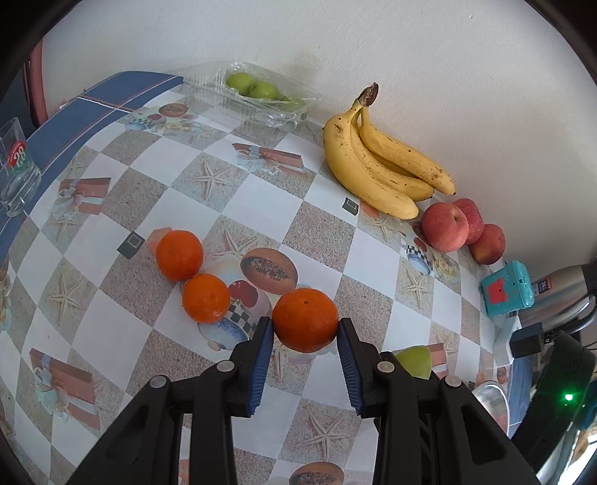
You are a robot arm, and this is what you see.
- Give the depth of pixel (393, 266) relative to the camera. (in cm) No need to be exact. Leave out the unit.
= 25
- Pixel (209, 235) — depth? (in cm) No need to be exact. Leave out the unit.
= 19
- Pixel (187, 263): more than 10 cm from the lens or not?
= yes
